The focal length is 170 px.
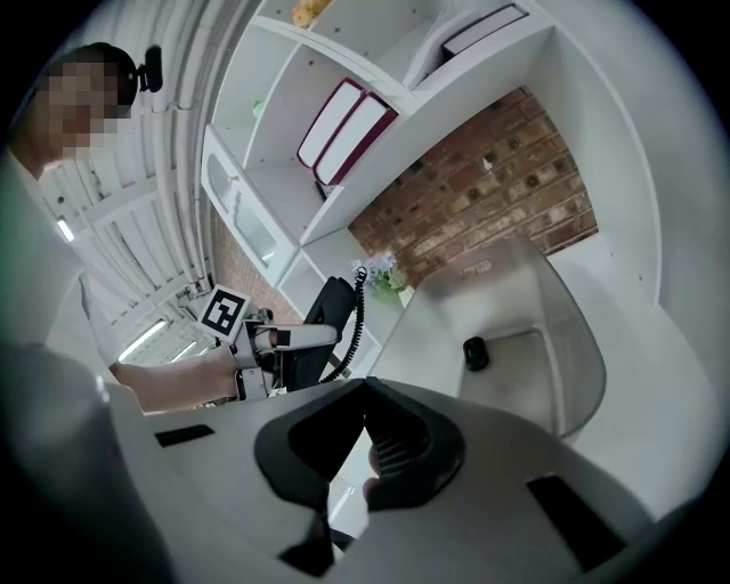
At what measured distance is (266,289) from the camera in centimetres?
146.7

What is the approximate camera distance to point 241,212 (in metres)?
0.510

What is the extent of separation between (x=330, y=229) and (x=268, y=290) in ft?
4.051

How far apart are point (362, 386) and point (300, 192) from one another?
62.5 cm

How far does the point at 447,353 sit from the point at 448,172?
1.666 ft

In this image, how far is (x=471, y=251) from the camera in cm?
51.6

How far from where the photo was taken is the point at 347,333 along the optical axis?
77.2 centimetres

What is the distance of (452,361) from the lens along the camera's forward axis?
1.279ft

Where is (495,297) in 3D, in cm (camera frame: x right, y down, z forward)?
(30.8, 0.6, 35.5)

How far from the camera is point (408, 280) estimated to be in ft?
2.301

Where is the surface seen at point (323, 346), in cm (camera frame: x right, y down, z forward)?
(-5.9, 7.1, 22.9)

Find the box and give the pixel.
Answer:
[570,330]

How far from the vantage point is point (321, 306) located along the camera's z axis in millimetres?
241

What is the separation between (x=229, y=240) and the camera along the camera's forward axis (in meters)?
1.377

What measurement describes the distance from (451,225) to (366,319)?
408 millimetres

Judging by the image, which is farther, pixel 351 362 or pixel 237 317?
pixel 351 362

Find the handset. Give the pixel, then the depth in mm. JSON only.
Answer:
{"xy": [330, 307], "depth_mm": 243}

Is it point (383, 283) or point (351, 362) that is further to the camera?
point (351, 362)

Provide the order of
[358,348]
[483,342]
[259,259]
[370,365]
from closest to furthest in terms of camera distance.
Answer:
[483,342] → [259,259] → [370,365] → [358,348]
